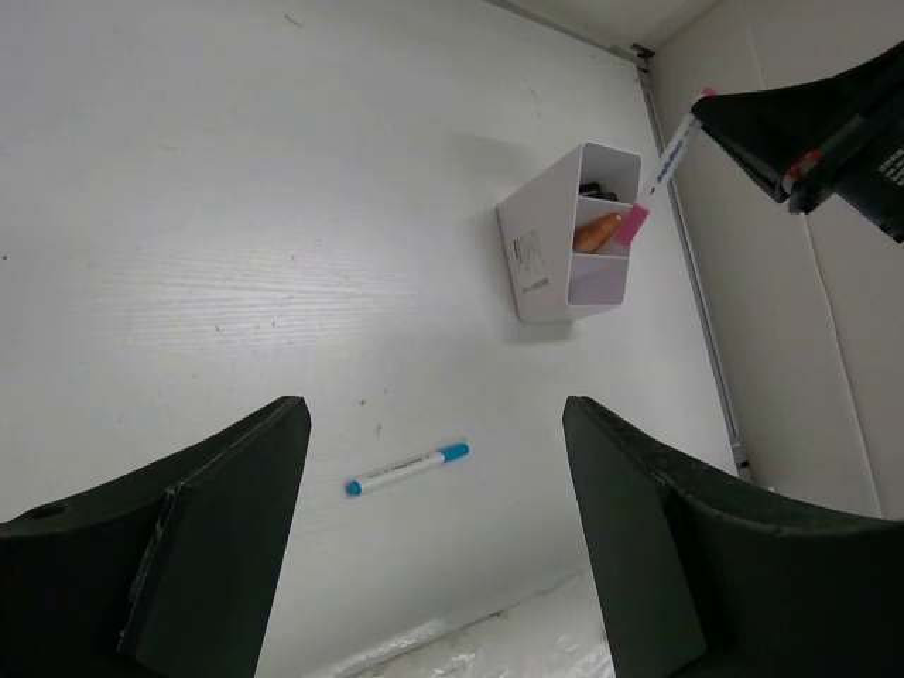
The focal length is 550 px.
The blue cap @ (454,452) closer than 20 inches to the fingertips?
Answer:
Yes.
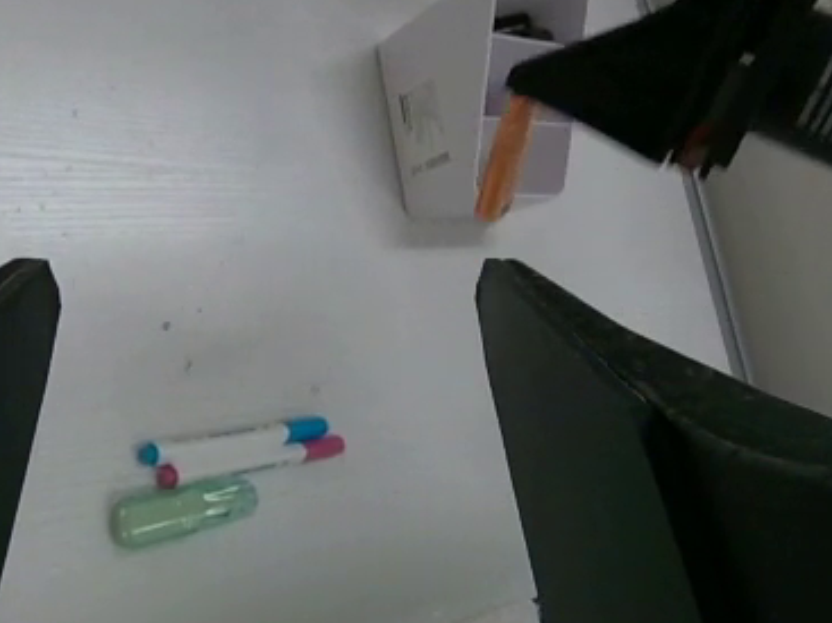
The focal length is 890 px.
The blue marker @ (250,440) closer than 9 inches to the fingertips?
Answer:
No.
